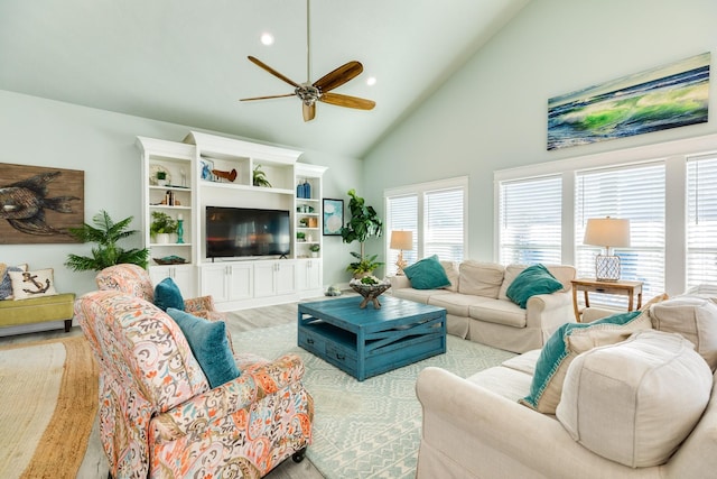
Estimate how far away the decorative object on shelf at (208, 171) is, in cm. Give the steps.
Endpoints: (205, 158), (208, 180)
True span ≈ 35.9 cm
Span in the image = √((208 - 205)² + (180 - 158)²) = 22 px
Focal length ≈ 330 px
Distance = focal length · true span / span in the image = 330 · 35.9 / 22 = 538.5 cm
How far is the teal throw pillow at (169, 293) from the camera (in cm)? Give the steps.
Endpoints: (166, 277), (166, 310)
True span ≈ 24.6 cm
Span in the image = 310 - 277 = 33 px
Distance = focal length · true span / span in the image = 330 · 24.6 / 33 = 246.0 cm
